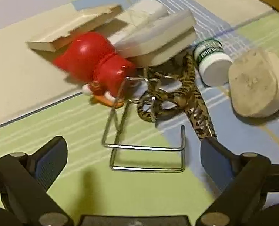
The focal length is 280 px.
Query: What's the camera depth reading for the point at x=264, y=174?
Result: 8.7 cm.
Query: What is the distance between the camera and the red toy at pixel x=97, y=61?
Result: 22.6 cm.
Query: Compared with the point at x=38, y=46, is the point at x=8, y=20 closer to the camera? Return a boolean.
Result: False
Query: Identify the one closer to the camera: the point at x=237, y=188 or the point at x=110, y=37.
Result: The point at x=237, y=188.
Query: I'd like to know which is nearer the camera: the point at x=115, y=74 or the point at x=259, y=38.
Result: The point at x=115, y=74.
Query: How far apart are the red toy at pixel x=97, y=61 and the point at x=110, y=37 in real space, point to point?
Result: 5.4 cm.
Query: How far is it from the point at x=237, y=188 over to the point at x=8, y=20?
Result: 37.3 cm.
